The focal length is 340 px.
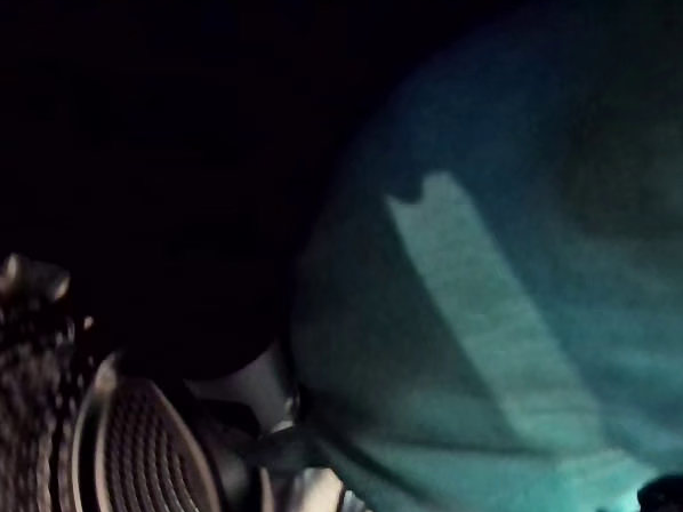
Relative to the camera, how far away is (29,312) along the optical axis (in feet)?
0.210

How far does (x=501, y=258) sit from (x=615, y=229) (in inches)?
0.54

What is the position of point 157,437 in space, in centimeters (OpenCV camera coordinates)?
(-3.3, 3.3, 6.0)

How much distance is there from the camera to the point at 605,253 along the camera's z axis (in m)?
0.043

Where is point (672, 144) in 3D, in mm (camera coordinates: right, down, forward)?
(27, -9, 28)

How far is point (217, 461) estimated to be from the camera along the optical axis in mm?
55

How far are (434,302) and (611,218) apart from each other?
2.4cm

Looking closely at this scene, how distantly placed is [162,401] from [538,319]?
0.062m

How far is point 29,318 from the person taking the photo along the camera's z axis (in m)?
0.064

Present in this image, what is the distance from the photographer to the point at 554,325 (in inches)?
1.96

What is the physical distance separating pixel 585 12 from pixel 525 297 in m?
0.034

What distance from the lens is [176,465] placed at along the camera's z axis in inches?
2.31

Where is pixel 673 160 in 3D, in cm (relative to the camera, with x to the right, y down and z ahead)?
(2.8, -0.8, 3.0)

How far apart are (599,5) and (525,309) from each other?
0.119 ft

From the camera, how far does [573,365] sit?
50mm

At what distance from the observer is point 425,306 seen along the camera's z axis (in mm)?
54

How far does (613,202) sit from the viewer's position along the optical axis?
0.037 meters
